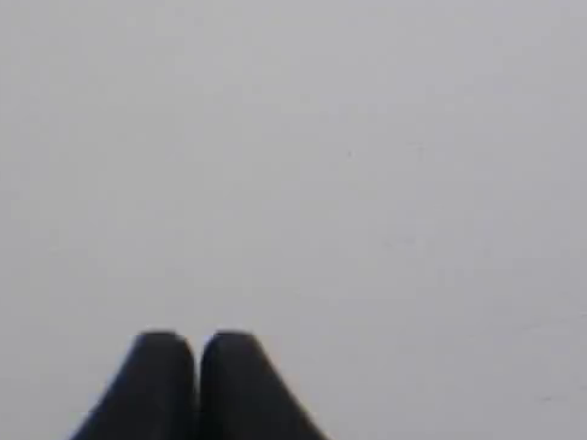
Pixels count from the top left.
Depth to the spot at column 497, row 281, please. Measure in meters. Format: JSON Answer: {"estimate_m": 0.399}
What is the true 3D distance from the spot at column 497, row 138 to the spot at column 502, row 323, in meters? Format: JSON Answer: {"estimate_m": 0.119}
How far would I have to move to get from the spot at column 230, row 158 to the spot at column 523, row 13 in a straight line, in meters? Format: JSON Answer: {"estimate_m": 0.190}
Say the depth of the spot at column 341, row 125. Measure in meters. Format: JSON Answer: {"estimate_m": 0.494}
What distance separates the spot at column 523, row 13 from the camera, in meters? Format: JSON Answer: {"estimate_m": 0.570}
I'd like the distance from the camera to the spot at column 465, row 195. Measure in meters. Format: JSON Answer: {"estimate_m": 0.443}
Let me check the distance from the spot at column 465, row 195 to the spot at column 497, row 281. Measure in meters. Format: JSON Answer: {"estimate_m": 0.054}
How far into the scene is the spot at column 502, row 323, counting from the camera, in meters? Format: JSON Answer: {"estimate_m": 0.382}
